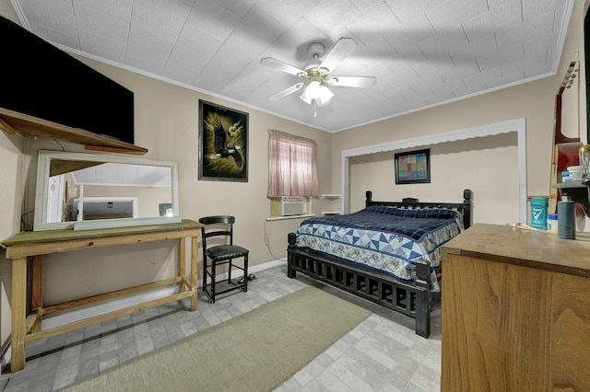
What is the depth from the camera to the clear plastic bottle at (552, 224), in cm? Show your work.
Edges: (552, 213), (552, 233)
Real size across the line of sight: about 11.1 cm
Size in pixels = 233 - 213 = 20 px
Focal length: about 220 px
Distance from the camera = focal length * real size / size in pixels = 220 * 11.1 / 20 = 122.1 cm
